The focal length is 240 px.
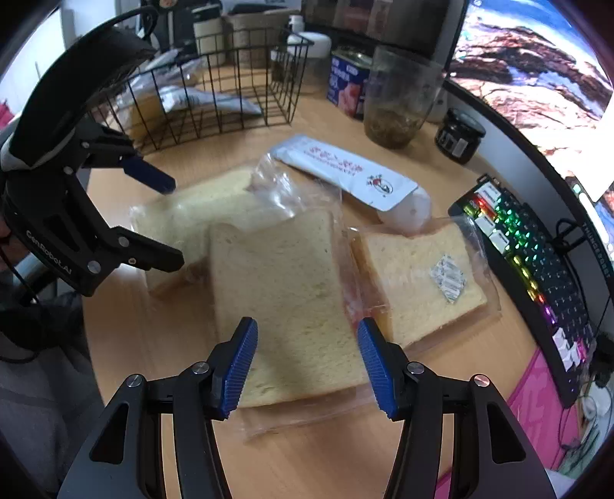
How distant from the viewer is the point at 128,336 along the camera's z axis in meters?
0.138

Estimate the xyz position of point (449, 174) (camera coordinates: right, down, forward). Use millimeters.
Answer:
(191, -113, 257)

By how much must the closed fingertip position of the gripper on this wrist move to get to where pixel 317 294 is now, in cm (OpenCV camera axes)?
(0.6, -1.6, 0.7)

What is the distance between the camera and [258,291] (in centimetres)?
13.3

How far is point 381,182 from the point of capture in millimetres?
174

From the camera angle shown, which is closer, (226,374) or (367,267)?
(226,374)

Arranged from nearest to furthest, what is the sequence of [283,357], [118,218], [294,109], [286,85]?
[283,357], [118,218], [294,109], [286,85]

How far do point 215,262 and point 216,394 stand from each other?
8.7 centimetres

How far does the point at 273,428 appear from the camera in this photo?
0.121 metres

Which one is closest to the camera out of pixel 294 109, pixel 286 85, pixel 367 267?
pixel 367 267

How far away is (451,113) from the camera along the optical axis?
237 millimetres

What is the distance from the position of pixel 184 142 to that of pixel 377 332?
11.78 inches

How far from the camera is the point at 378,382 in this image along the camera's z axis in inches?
3.11

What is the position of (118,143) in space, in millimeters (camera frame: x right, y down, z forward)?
(-155, -96, 132)

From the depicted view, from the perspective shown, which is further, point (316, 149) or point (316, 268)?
point (316, 149)

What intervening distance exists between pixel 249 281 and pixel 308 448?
115 millimetres

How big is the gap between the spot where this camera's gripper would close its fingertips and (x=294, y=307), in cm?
1.2

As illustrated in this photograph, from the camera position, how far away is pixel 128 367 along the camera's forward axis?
0.126 meters

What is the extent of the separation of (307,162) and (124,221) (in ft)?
0.630

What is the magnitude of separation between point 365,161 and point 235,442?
0.787 ft

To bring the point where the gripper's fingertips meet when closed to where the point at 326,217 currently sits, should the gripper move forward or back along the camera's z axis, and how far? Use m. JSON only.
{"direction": "forward", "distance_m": 0.022}

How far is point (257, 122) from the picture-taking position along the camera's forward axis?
27.1cm

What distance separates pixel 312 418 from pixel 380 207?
0.152 metres

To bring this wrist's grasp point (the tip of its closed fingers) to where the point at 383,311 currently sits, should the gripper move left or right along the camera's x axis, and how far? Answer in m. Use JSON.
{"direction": "right", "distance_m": 0.047}

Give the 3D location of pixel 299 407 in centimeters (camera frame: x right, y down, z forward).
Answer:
(-0.4, 9.4, 13.0)

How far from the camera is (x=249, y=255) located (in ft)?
0.459

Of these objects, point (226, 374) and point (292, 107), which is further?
point (292, 107)
